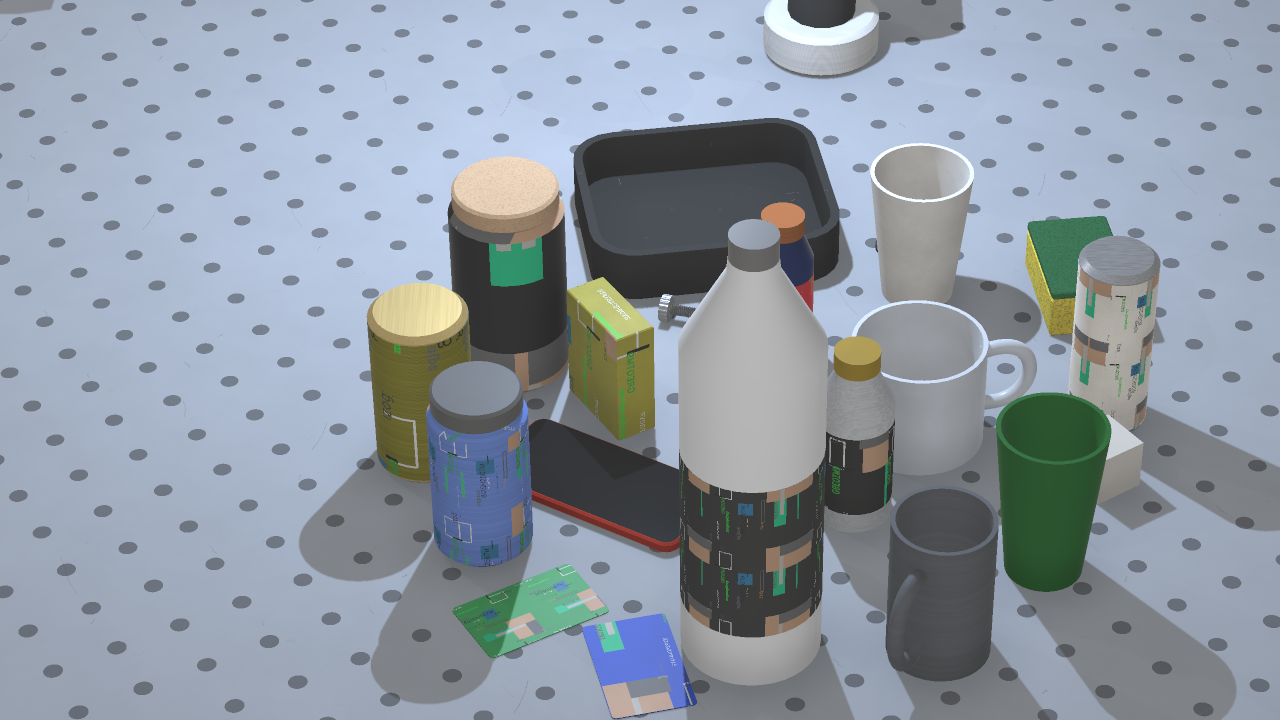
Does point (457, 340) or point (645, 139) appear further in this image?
point (645, 139)

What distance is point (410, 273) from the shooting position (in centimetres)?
246.2

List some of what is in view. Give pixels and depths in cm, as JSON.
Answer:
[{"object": "mug", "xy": [939, 381], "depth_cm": 223.0}, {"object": "card", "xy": [530, 610], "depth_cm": 217.4}]

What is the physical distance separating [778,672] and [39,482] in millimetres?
524

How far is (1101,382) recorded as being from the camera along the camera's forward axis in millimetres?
2273

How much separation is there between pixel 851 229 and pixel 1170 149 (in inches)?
10.35

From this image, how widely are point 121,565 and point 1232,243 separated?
0.835 meters

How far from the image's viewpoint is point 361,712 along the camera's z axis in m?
2.104

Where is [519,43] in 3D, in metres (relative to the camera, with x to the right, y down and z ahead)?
(-0.095, -0.249, 2.702)

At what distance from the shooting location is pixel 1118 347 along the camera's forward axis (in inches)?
88.71

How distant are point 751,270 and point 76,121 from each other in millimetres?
837

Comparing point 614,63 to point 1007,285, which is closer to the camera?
point 1007,285

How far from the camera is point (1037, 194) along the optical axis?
2529mm

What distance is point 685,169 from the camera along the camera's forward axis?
8.383 feet

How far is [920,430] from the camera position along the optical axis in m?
2.252

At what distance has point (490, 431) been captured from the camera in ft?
7.014

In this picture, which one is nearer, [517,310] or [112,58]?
[517,310]

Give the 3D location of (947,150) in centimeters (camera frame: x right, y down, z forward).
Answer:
(21.5, -14.6, 239.7)
